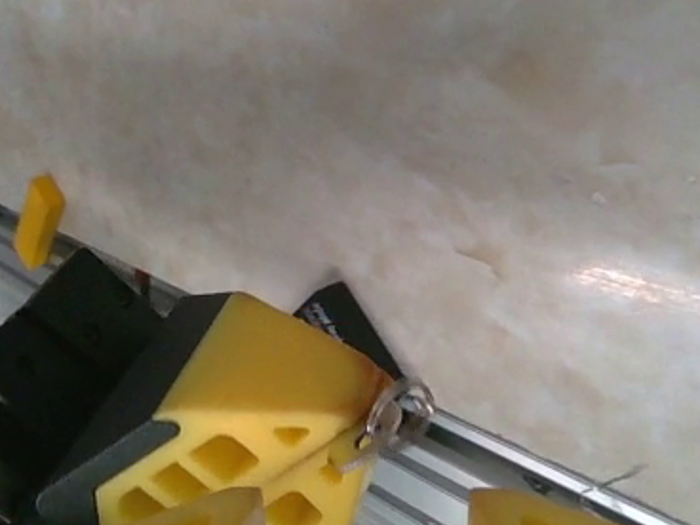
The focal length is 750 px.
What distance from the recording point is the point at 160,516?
0.082m

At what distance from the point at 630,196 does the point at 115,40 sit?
349 mm

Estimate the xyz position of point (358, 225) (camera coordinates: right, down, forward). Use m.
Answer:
(0.004, -0.018, 0.370)

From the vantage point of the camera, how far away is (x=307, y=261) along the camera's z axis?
0.404 m

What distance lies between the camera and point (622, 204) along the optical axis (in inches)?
10.66

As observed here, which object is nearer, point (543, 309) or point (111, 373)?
point (111, 373)

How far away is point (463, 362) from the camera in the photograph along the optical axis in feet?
1.136

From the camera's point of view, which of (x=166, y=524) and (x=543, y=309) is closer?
(x=166, y=524)

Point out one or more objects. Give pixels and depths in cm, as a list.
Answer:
- thin silvery key (388,419): 14.1 cm

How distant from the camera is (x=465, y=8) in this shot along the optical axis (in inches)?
11.56

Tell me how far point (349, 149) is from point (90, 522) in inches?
9.33

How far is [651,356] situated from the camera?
28.0 centimetres

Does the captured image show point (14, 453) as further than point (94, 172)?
No

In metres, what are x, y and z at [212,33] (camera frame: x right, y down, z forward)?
(-0.076, -0.126, 0.408)

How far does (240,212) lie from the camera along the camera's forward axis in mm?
435

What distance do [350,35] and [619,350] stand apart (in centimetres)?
18.0

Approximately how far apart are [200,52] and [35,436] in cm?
28.8

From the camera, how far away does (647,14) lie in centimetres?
24.6
